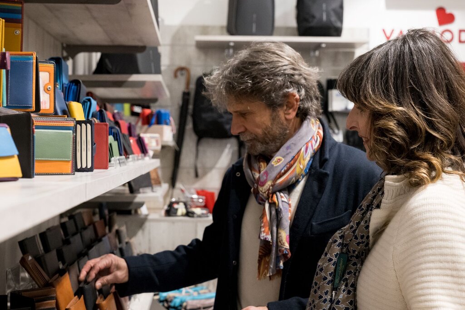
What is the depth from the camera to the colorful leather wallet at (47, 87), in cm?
103.8
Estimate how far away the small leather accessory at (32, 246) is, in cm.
130.1
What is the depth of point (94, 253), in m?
1.735
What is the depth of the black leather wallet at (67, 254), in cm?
149.1
